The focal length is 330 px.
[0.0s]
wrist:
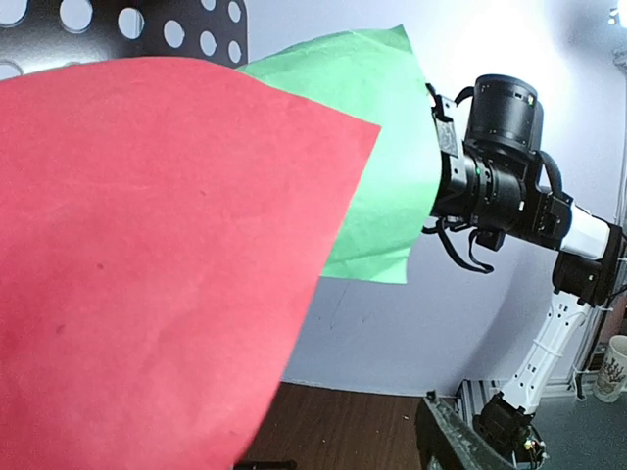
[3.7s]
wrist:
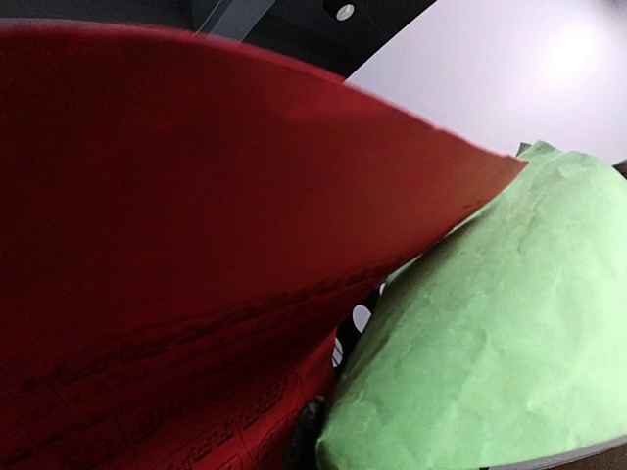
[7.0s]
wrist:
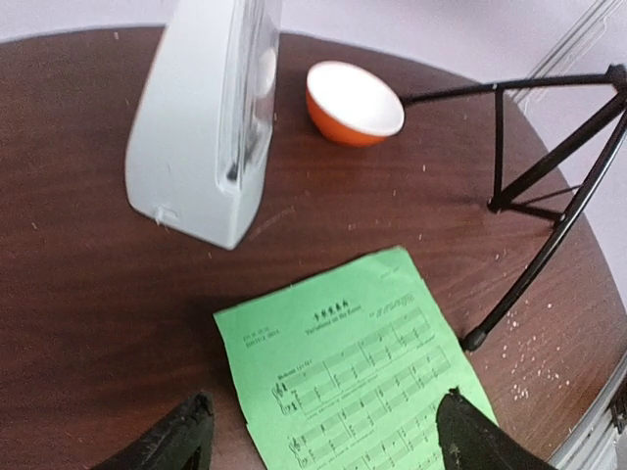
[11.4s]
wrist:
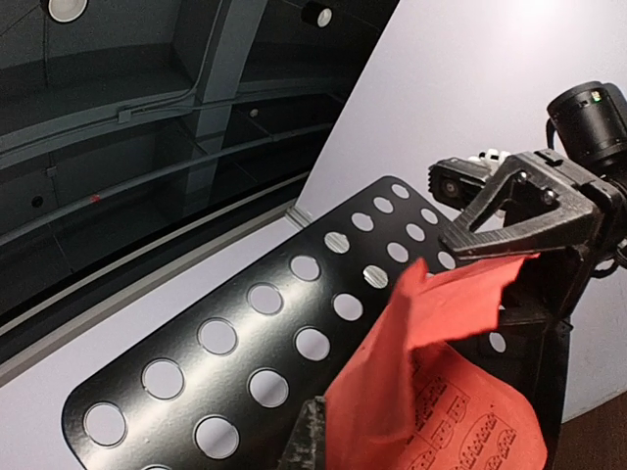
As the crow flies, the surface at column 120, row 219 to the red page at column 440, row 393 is 308.3 centimetres.
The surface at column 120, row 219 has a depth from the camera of 259.4 centimetres.
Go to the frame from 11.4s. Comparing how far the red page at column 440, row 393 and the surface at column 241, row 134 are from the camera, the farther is the surface at column 241, row 134.
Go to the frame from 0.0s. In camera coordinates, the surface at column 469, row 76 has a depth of 48.2 centimetres.
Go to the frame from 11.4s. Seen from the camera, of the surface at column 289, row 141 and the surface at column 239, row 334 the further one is the surface at column 289, row 141.
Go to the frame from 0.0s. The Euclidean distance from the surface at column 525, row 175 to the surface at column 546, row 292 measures 48.5 centimetres.
